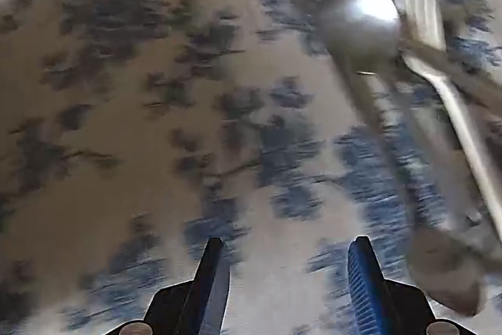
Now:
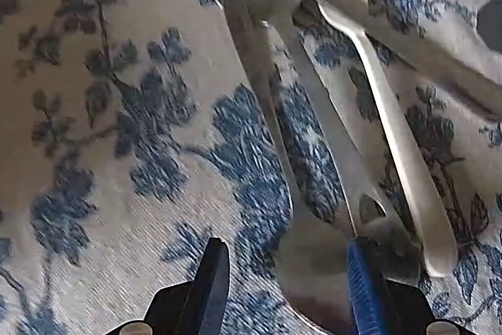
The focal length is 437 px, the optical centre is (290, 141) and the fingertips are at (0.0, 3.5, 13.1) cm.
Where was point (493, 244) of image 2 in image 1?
out of view
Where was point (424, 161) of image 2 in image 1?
out of view
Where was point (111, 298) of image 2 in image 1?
[267, 305]
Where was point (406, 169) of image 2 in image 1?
[491, 188]
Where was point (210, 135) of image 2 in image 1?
[336, 166]
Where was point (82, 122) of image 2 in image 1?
[222, 158]
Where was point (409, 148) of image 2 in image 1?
[492, 172]
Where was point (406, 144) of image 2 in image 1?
[489, 168]
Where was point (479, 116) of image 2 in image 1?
out of view
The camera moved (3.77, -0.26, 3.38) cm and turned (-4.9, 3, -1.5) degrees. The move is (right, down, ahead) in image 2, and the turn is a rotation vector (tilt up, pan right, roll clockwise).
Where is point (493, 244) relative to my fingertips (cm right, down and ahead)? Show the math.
Same point in image 1: out of view, so can't triangulate
Depth ≈ 14.6 cm
Right of the camera ≈ 7.5 cm
Down from the camera ≈ 3.8 cm
From the fingertips = (right, down, depth) − fingertips = (7.5, 3.8, 14.6) − (0.0, 3.5, 13.1) = (7.5, 0.3, 1.5) cm
If I closed now, would that point be between the fingertips? no
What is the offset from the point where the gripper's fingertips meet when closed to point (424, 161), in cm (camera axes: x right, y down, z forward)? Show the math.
Same point in image 1: out of view, so can't triangulate
Depth ≈ 15.1 cm
Right of the camera ≈ 4.8 cm
Down from the camera ≈ 0.7 cm
From the fingertips = (right, down, depth) − fingertips = (4.8, 0.7, 15.1) − (0.0, 3.5, 13.1) = (4.8, -2.8, 2.0) cm
If I closed now, would that point be between the fingertips? no
